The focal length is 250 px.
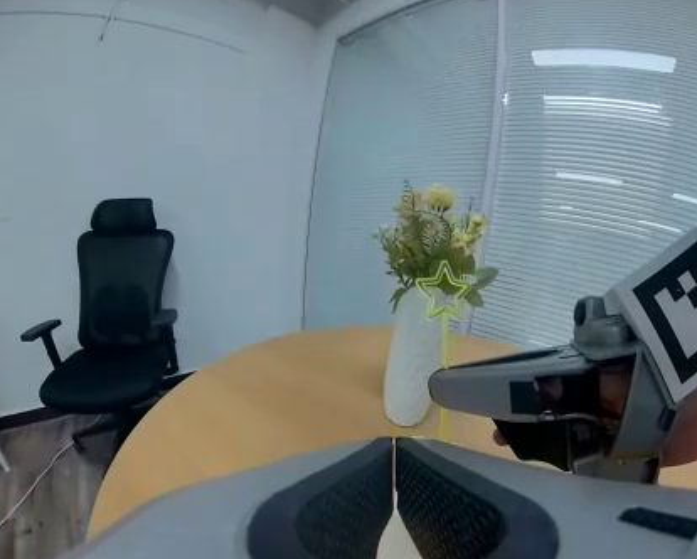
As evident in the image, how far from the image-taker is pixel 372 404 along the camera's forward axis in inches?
14.49

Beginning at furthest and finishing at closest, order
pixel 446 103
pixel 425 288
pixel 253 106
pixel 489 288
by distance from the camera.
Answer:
pixel 253 106, pixel 446 103, pixel 489 288, pixel 425 288

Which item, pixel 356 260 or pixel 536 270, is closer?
pixel 536 270

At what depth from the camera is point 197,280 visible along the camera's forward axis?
1.501 meters

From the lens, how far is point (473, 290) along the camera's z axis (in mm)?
283

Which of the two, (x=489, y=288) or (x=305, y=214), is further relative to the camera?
(x=305, y=214)

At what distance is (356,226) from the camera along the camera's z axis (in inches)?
53.81

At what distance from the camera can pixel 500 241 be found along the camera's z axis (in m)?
0.835

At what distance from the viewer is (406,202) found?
27.3 cm

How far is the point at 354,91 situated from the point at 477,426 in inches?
67.59

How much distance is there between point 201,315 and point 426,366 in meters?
1.618

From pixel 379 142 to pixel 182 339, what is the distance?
1624mm

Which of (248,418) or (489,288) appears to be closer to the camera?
(248,418)

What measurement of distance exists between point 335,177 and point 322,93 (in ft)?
2.212

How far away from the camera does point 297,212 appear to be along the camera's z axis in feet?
5.537

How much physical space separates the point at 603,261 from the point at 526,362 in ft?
2.735

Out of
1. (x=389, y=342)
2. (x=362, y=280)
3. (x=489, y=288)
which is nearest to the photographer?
(x=389, y=342)

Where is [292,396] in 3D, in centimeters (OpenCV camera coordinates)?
(-9.3, 18.2, 37.6)

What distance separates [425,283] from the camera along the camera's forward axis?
288mm

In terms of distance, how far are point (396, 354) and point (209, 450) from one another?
259 millimetres

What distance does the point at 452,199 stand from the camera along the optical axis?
0.871ft

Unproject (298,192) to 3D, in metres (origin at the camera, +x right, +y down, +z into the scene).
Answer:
(-0.332, -0.571, 1.674)

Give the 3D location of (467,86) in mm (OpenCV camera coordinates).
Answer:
(465, -844, 894)
